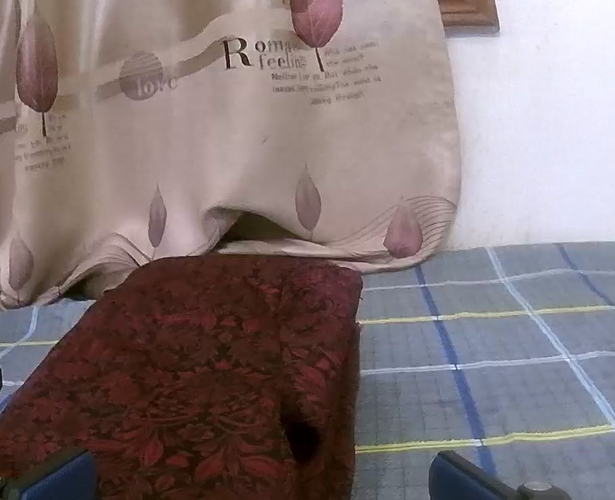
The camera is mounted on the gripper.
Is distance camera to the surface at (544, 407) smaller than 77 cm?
yes
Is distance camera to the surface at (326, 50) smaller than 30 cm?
no
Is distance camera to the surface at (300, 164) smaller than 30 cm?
no
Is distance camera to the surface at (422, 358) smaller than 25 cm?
no
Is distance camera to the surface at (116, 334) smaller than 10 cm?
no
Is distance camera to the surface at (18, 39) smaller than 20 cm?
no
